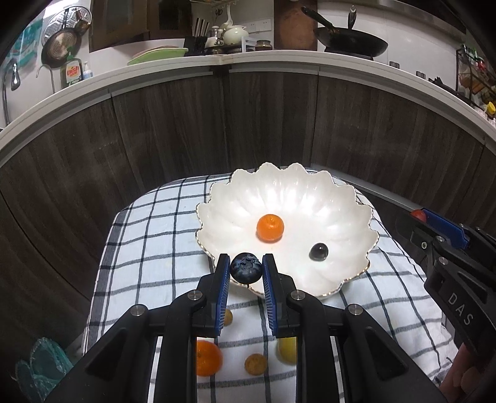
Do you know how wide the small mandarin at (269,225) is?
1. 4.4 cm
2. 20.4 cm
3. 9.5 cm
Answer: 1. 4.4 cm
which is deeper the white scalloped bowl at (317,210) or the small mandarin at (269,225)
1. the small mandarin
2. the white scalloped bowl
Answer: 2. the white scalloped bowl
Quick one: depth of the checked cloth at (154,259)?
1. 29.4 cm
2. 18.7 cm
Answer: 1. 29.4 cm
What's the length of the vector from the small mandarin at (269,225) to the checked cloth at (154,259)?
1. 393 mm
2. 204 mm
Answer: 2. 204 mm
